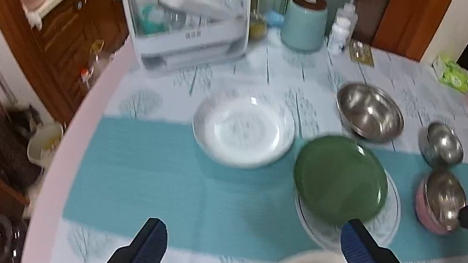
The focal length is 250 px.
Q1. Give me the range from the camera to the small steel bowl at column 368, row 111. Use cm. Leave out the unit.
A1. 50.4

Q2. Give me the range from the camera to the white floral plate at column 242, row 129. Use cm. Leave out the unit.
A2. 46.0

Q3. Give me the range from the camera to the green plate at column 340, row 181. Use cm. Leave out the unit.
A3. 41.8

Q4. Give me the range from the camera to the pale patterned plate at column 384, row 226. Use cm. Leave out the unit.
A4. 38.3

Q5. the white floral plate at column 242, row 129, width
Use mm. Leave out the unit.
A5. 178

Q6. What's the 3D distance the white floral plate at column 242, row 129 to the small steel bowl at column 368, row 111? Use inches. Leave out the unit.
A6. 10.9

